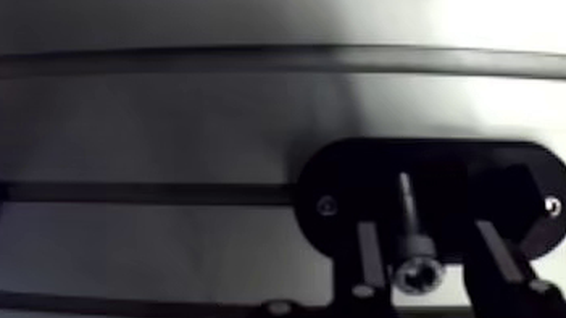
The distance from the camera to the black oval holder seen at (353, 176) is 0.212 meters.
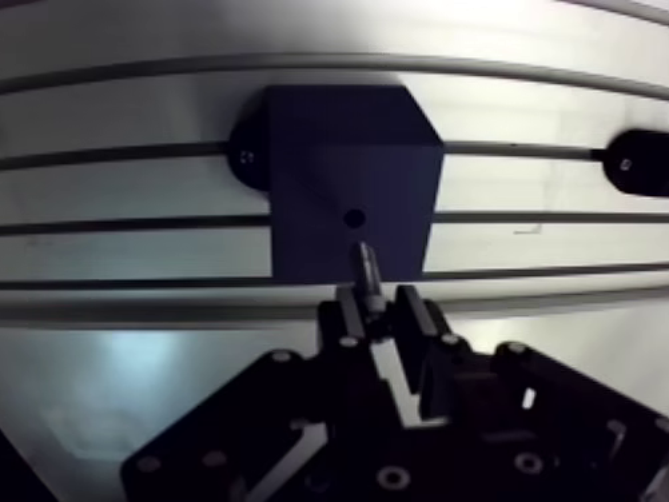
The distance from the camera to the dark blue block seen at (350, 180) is 0.217 meters.
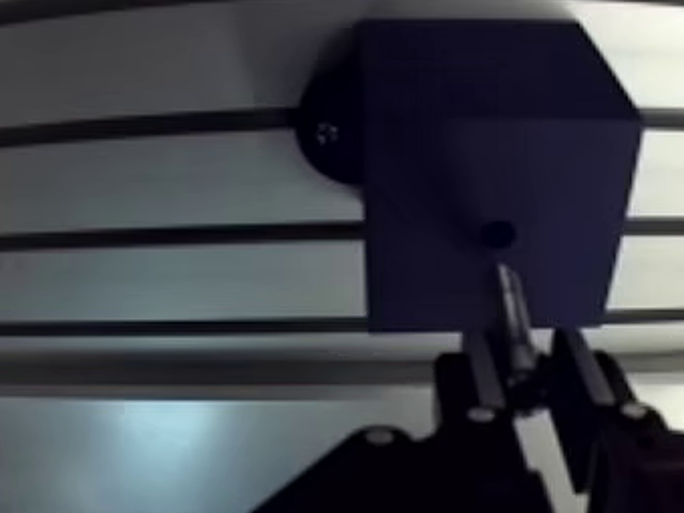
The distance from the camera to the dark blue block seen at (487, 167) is 0.199 meters.
